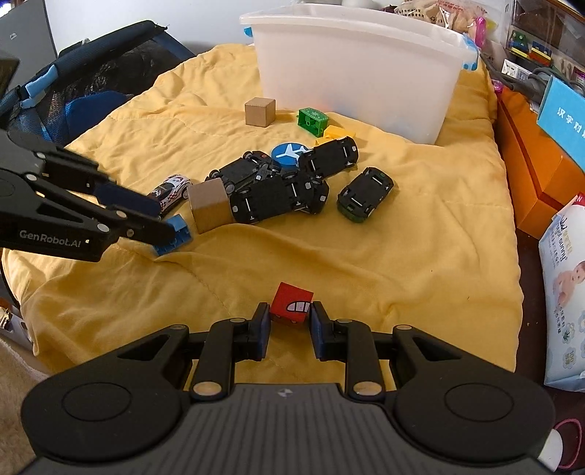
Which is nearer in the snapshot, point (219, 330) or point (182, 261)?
point (219, 330)

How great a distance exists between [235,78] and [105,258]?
368 mm

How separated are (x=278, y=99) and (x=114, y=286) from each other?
0.965ft

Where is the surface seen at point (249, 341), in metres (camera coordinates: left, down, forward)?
(0.015, 0.034, 0.094)

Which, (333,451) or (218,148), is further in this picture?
(218,148)

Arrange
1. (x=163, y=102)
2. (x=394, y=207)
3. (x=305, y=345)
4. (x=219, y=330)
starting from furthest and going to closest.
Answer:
(x=163, y=102) → (x=394, y=207) → (x=305, y=345) → (x=219, y=330)

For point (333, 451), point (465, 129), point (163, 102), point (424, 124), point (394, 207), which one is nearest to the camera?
point (333, 451)

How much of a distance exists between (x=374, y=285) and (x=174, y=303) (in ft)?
0.433

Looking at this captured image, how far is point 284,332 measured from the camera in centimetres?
15.7

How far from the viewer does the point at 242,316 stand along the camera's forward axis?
163 mm

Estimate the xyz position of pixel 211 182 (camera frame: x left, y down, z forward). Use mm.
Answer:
(62, -51, 204)

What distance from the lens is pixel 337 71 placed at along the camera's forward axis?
25.2 centimetres

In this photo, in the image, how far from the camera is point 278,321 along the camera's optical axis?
152 millimetres

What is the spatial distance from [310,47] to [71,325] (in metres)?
0.341

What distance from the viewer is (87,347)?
0.139m

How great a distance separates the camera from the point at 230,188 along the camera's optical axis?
228 millimetres

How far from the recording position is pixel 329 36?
0.216 metres

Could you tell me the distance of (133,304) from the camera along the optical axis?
0.549 ft

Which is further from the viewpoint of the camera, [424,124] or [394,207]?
[424,124]

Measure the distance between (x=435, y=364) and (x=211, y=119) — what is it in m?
0.350

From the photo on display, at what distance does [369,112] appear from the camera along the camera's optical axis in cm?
27.7

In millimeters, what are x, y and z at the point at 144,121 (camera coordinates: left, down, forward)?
(217, -188, 333)

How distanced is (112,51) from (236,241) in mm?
646
